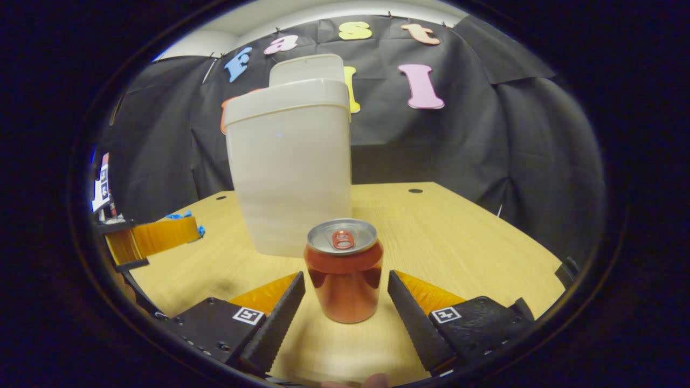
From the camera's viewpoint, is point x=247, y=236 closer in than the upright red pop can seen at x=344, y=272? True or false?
False
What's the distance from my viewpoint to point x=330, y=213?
About 25.0 cm
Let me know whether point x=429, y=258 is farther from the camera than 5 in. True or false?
True
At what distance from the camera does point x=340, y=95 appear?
About 19.0 cm
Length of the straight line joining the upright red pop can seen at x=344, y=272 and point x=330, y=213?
About 14.4 cm
